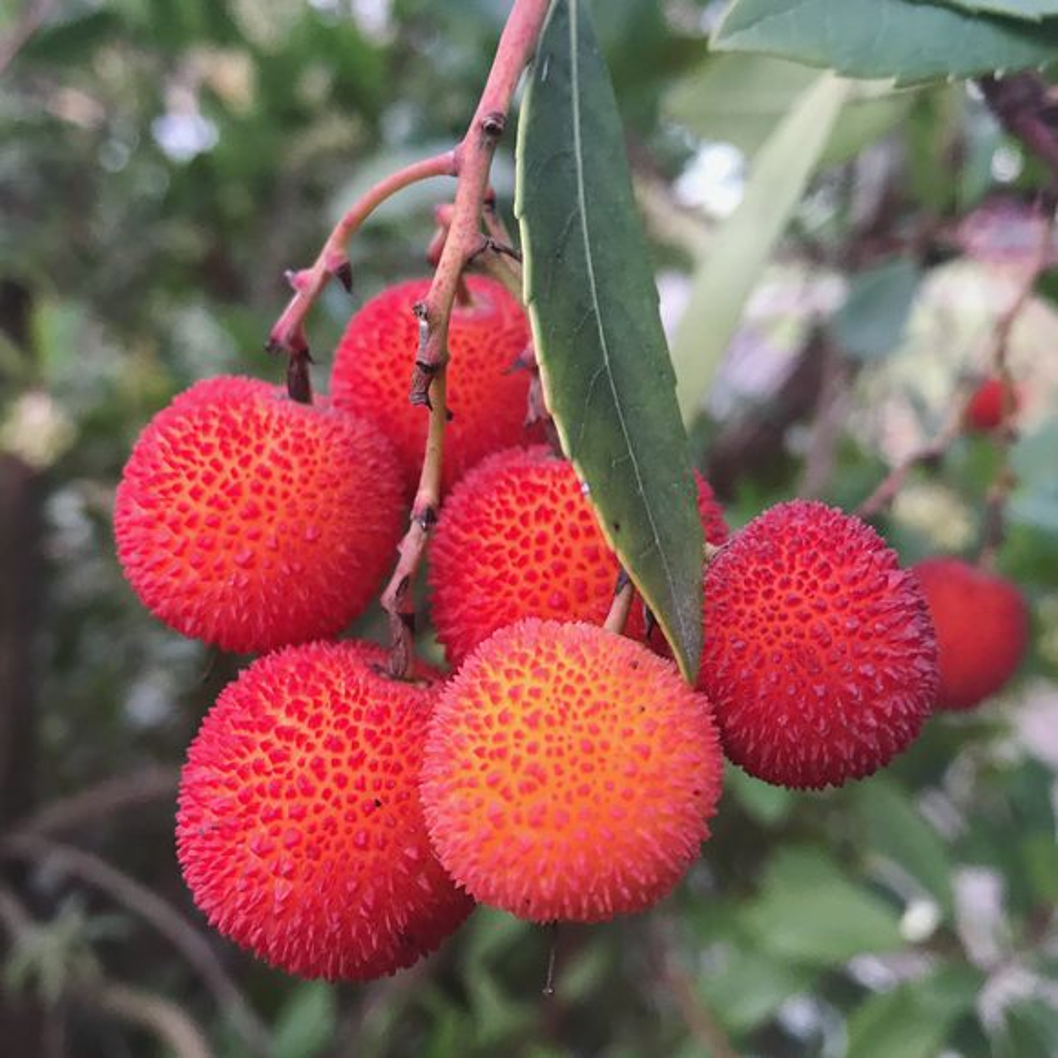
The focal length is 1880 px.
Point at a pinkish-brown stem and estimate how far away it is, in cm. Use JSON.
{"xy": [340, 256], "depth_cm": 14.3}
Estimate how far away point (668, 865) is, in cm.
12.2
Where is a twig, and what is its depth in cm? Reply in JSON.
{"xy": [1007, 393], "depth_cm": 19.4}
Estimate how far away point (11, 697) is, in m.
0.27
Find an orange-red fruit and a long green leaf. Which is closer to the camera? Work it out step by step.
Orange-red fruit: at (316, 818), depth ≈ 13.1 cm
Long green leaf: at (750, 239), depth ≈ 16.8 cm
Compare the depths: 13.1 < 16.8
Closer: orange-red fruit
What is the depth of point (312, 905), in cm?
12.9
